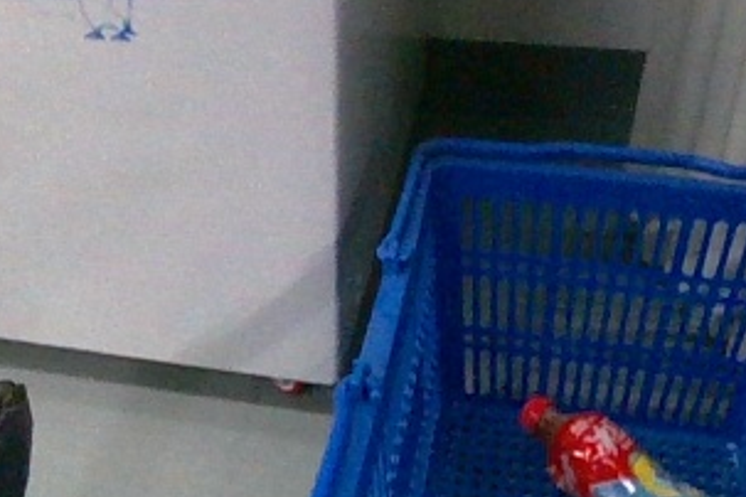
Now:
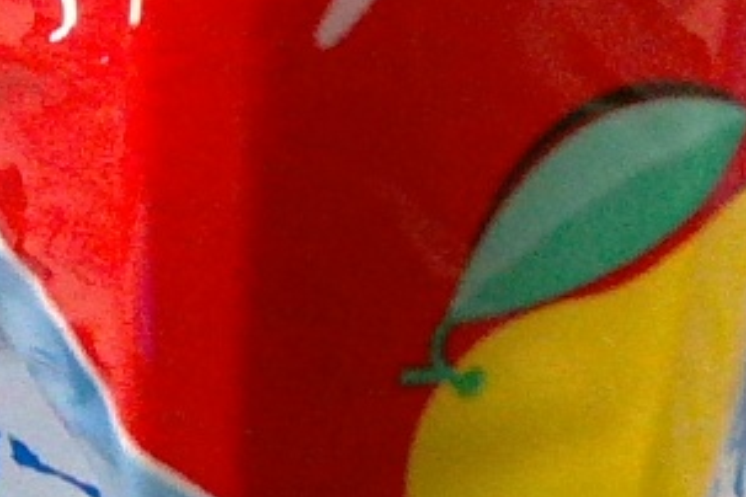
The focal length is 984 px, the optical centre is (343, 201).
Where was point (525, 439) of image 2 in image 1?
out of view
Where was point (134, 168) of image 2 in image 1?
out of view
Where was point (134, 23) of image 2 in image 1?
out of view
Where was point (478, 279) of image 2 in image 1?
out of view
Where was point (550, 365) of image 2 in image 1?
out of view
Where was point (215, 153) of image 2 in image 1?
out of view
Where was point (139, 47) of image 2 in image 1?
out of view
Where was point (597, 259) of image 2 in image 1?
out of view
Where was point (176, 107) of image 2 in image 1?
out of view
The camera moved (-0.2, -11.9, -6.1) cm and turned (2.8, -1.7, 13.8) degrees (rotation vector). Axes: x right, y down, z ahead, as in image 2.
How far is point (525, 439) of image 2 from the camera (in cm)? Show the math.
Same point in image 1: out of view, so can't triangulate
Depth by eye ~ 6.3 cm
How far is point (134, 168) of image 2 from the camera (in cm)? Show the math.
Same point in image 1: out of view, so can't triangulate
Depth by eye ~ 5.8 cm
